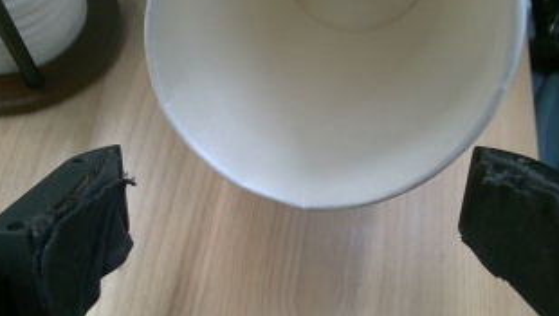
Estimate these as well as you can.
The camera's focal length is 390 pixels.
real distance point [341, 250] to point [502, 127]	134 millimetres
point-to-point distance point [264, 297]–point [485, 232]	108 millimetres
point [485, 232] range from camera	93 millimetres
point [220, 295] ↔ point [181, 143] distance	74 millimetres
point [264, 297] vs point [502, 127] farther	point [502, 127]
point [341, 250] camera depth	192 millimetres
